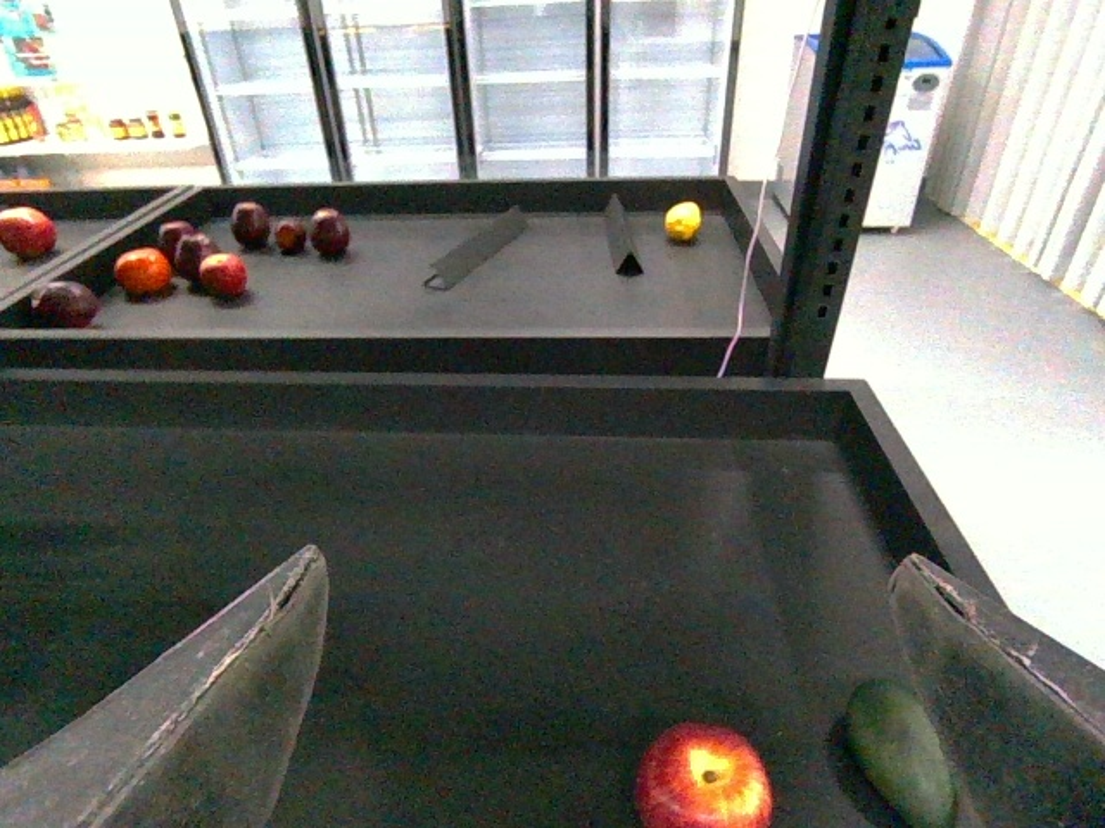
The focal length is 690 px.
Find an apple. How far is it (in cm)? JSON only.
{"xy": [700, 777], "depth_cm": 41.6}
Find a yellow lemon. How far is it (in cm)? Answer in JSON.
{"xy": [684, 216], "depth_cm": 129.6}
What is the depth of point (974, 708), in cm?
8.3
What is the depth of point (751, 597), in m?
0.599
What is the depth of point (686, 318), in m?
1.028
